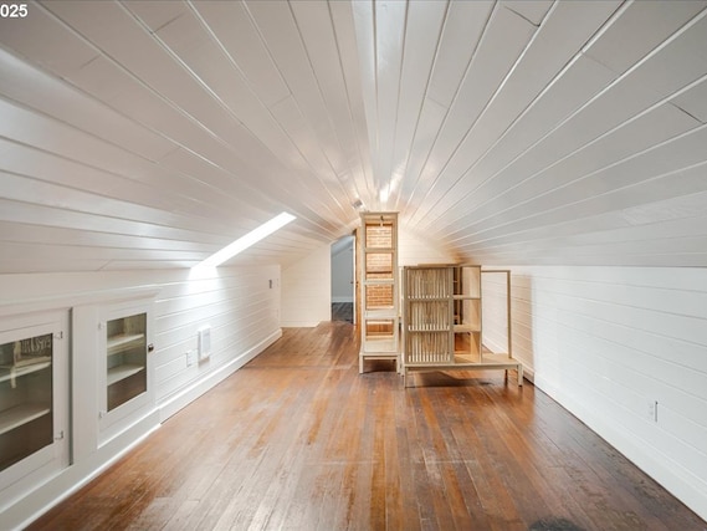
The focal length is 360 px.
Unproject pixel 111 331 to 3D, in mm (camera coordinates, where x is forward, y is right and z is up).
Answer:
(2417, -1579, -431)

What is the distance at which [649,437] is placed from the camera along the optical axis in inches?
80.3

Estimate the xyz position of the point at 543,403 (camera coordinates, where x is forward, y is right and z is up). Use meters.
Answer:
(3.10, 1.68, -1.22)

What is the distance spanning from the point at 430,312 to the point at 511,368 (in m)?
0.98

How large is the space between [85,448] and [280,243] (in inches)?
107

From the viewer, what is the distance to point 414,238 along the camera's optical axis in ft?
22.4

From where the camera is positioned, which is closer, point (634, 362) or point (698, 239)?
point (698, 239)

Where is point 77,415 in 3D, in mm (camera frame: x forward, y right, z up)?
(2067, -1533, -838)

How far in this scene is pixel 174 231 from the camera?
2.28 meters

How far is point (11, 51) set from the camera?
30.2 inches

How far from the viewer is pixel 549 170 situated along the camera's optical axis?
1489 mm

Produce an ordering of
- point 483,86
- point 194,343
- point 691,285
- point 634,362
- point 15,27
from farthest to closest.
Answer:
point 194,343 → point 634,362 → point 691,285 → point 483,86 → point 15,27

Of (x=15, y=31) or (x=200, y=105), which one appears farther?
(x=200, y=105)

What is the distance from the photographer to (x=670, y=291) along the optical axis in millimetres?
1886

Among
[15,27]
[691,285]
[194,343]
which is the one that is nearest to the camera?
[15,27]

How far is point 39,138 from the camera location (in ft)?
3.40

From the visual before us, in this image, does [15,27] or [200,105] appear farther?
[200,105]

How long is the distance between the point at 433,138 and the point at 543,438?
2.20 m

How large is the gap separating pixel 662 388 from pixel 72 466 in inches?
130

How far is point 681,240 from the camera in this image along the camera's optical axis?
147 centimetres

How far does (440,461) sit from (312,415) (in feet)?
3.76

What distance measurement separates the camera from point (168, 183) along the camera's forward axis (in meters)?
1.64

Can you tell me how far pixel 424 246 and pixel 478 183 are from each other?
4.77m
